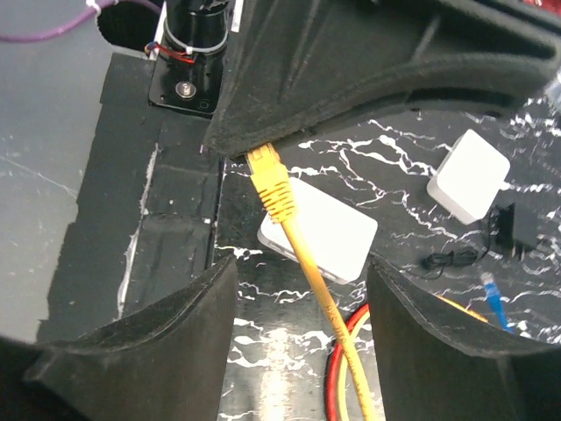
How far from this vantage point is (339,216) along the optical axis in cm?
37.0

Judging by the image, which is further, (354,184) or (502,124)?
(502,124)

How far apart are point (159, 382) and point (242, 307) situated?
277 mm

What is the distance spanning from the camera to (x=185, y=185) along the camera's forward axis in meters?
0.38

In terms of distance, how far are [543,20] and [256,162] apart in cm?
10.4

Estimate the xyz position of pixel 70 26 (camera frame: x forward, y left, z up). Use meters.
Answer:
(0.403, 0.214, 0.188)

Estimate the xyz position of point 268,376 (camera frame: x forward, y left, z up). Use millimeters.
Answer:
(326, 10, -143)

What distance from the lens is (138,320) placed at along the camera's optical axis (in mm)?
86

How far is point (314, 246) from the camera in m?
0.35

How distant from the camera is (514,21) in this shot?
100 millimetres

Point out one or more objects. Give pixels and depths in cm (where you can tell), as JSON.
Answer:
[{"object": "yellow cable", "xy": [320, 298]}, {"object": "switch box", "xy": [329, 232], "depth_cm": 36.1}, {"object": "blue plug", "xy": [491, 289]}]

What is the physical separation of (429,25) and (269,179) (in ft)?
0.25

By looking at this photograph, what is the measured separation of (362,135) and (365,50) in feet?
1.06

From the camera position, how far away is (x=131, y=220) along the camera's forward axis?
34.6cm

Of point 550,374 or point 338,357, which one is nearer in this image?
point 550,374

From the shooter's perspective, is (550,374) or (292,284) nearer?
(550,374)

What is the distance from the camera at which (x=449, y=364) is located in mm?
61

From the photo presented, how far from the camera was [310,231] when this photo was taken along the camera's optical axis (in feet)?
1.17
